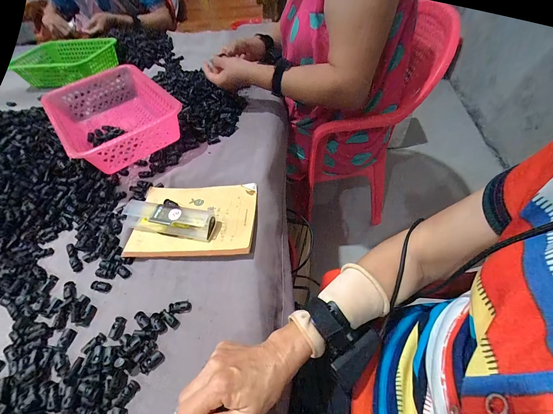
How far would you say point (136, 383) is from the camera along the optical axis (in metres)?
0.311

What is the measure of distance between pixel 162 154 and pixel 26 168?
0.248 meters

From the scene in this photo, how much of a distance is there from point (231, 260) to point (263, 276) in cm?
5.7

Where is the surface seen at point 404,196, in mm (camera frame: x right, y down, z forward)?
(746, -62, 1520)

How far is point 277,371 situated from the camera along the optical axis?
0.271 metres

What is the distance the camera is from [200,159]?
1.765 feet

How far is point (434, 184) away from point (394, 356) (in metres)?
1.515

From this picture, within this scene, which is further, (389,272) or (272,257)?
(272,257)

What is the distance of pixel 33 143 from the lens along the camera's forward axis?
0.527 metres

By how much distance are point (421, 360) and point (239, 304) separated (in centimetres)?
22.2

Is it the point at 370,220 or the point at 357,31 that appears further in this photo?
the point at 370,220

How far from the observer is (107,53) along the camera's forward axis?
2.814 ft

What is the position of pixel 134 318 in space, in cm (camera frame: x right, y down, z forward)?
(-19.4, 15.3, 35.8)

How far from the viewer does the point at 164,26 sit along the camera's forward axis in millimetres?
1013

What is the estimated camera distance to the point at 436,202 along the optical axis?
1.599 metres

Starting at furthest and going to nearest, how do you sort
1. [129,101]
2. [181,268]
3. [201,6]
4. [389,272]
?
1. [201,6]
2. [129,101]
3. [181,268]
4. [389,272]

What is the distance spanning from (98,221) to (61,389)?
10.40 inches

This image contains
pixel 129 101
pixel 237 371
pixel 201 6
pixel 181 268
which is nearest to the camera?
pixel 237 371

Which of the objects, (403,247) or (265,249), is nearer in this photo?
(403,247)

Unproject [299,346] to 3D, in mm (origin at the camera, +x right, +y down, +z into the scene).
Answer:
(25, 154, 288)

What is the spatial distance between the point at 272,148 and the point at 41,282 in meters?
0.451

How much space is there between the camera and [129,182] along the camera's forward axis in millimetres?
516

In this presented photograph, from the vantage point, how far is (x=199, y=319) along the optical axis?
357 mm
